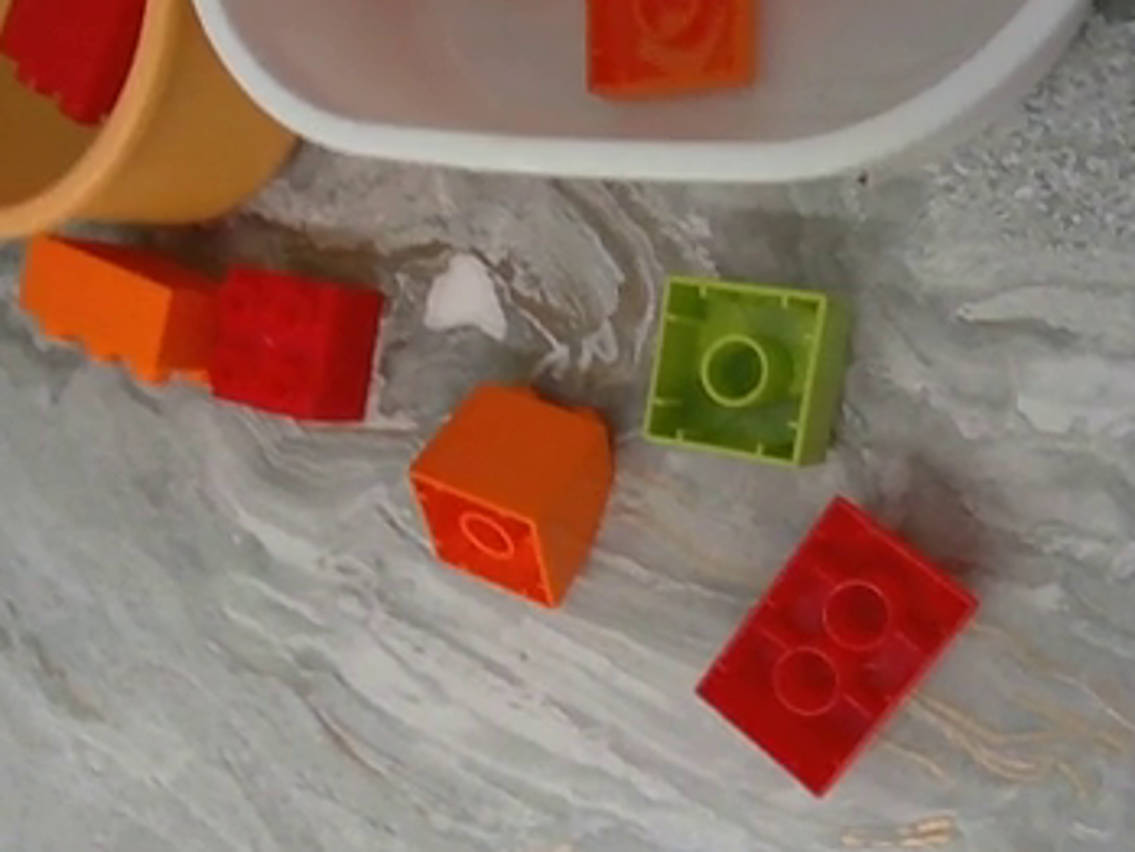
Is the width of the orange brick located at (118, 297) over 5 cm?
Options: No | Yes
No
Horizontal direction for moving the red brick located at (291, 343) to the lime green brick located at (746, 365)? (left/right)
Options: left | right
right
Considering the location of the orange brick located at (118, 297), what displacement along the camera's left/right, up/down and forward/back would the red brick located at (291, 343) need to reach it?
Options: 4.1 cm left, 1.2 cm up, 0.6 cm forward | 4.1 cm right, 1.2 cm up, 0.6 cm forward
4.1 cm left, 1.2 cm up, 0.6 cm forward
